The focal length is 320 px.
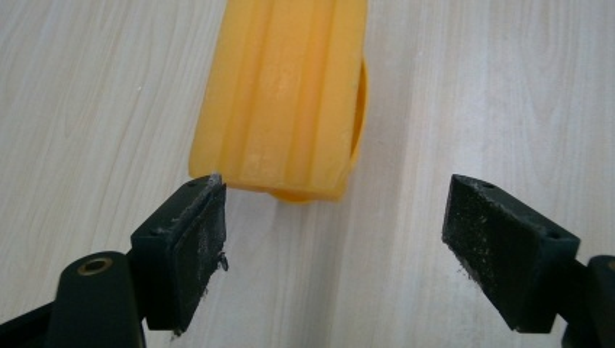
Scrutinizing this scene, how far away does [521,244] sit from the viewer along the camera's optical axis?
0.225 ft

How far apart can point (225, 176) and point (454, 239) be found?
9.1cm

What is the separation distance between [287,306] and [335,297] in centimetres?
3.1

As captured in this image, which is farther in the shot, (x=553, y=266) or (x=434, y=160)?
(x=434, y=160)

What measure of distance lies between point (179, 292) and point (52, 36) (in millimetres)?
324

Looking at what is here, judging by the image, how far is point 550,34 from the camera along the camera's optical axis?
22.0 centimetres

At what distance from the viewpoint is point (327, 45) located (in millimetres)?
142

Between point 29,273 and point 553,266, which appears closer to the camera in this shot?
point 553,266

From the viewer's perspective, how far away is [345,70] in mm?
139

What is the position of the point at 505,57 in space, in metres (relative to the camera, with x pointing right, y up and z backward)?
(0.140, 0.083, -0.221)

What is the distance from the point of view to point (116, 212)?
23.2cm

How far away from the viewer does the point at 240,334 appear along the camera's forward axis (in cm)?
20.2

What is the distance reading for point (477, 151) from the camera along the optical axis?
8.23 inches

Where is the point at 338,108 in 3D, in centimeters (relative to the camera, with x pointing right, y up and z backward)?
(1.3, 2.9, -13.6)

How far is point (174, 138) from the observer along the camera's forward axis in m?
0.240

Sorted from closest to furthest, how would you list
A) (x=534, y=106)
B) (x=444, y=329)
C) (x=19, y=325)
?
(x=19, y=325), (x=444, y=329), (x=534, y=106)

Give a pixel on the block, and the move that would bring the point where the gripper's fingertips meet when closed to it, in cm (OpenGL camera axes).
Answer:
(283, 93), offset (-2.0, 4.3, -2.6)
